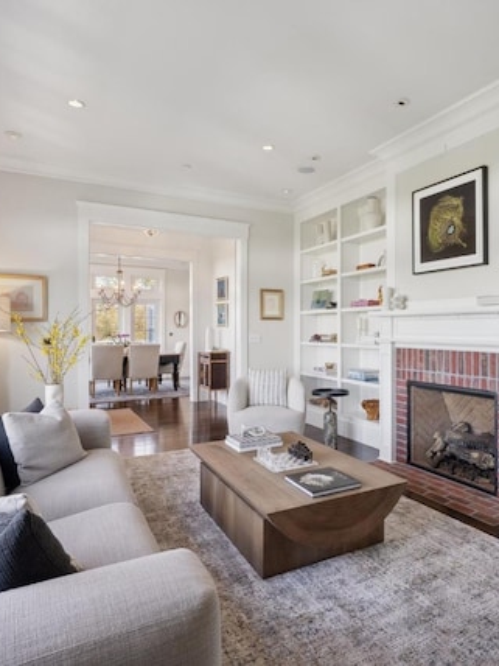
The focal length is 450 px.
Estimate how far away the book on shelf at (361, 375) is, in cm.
507.8
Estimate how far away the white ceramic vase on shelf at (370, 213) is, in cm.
489.8
